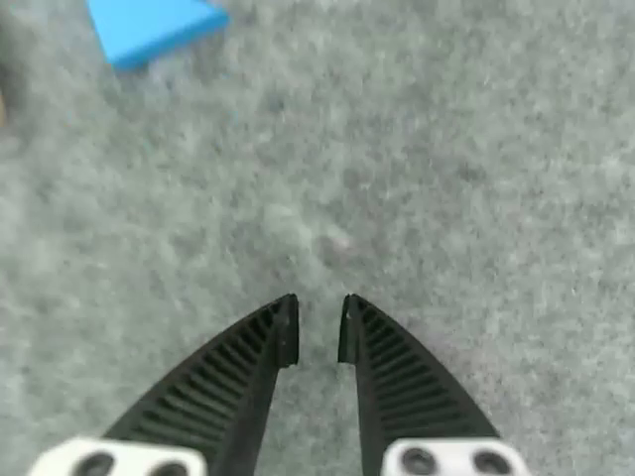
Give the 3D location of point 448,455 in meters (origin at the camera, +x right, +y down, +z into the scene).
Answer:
(0.020, 0.035, 0.073)

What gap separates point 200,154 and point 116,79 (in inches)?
1.29

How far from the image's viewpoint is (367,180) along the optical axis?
0.146 meters

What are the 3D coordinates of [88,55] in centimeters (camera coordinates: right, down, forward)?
(-7.1, -5.5, 13.4)

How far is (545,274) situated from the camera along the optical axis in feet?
0.500

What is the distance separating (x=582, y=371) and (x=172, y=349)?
13.5cm

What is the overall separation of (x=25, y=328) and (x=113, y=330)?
2.4 cm

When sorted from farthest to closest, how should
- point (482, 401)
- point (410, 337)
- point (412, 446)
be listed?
point (482, 401) → point (410, 337) → point (412, 446)

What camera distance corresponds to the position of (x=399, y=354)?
4.23 inches

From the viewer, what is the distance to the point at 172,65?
5.45 inches

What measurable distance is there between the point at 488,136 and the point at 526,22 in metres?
0.044

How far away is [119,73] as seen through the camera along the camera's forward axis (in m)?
0.135

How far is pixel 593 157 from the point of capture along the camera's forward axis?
0.156 metres

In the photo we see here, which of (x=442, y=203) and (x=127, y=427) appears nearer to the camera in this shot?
(x=127, y=427)

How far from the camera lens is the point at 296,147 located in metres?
0.143

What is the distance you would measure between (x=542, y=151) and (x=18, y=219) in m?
0.167

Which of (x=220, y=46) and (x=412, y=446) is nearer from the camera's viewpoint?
(x=412, y=446)

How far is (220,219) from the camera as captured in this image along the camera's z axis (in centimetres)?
13.8

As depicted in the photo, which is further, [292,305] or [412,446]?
[292,305]

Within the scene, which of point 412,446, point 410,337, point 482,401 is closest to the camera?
point 412,446

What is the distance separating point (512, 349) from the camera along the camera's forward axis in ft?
0.491

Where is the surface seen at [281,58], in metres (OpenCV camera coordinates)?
(-0.014, -0.058, 0.143)
